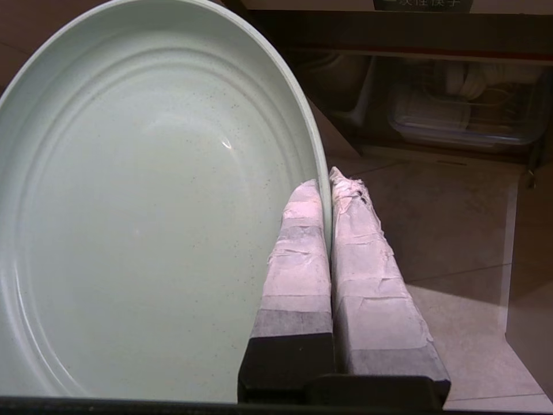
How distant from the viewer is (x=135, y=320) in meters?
0.18

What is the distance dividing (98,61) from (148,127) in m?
0.04

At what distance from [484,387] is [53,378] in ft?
3.47

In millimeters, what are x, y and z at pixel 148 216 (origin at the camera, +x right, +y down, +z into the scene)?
(-62, 4, 182)

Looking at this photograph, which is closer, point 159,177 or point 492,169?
point 159,177

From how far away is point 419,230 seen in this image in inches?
40.25

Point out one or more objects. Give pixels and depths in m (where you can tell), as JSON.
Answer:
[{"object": "clear container", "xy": [467, 113]}, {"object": "open cabinet", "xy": [444, 86], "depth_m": 0.743}, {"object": "mint-green dish", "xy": [132, 207], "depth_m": 0.186}]

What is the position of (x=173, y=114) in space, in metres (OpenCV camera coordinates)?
(-0.049, -0.044, 0.180)

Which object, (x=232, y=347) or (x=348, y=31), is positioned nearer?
(x=232, y=347)

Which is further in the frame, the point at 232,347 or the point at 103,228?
the point at 103,228

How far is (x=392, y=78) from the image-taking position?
2.546 ft

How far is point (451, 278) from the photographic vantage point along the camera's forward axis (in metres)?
0.99

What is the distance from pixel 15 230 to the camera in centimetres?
20.1

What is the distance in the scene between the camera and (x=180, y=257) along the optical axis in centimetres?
17.4

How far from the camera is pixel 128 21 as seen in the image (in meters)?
0.17

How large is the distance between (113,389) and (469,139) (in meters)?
0.74

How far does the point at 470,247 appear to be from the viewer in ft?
3.19

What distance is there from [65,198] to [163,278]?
72 mm
